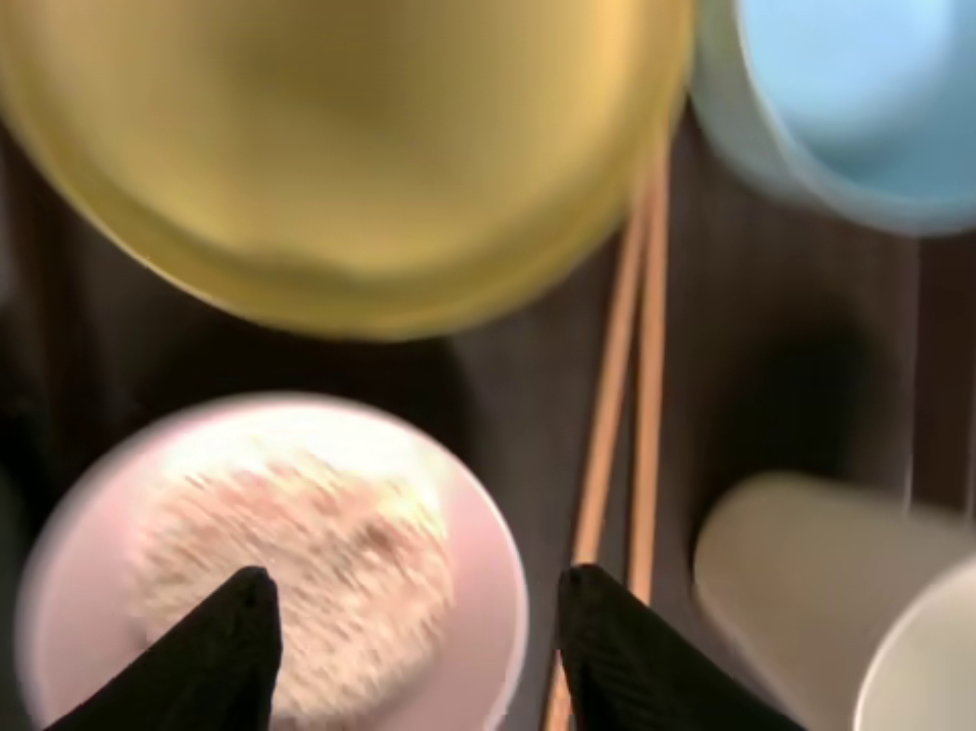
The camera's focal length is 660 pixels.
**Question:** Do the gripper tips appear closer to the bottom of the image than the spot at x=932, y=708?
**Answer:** No.

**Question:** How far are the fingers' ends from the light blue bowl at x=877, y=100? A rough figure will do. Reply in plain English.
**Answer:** About 9 inches straight-line.

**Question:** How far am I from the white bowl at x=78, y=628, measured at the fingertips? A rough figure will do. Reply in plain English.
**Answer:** About 5 inches.

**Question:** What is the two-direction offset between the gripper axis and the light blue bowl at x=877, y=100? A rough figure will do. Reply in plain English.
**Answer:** Move 6 inches to the right and 2 inches up.

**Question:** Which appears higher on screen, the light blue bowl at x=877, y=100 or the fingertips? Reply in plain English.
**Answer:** In the image, the light blue bowl at x=877, y=100 appears higher than the fingertips.

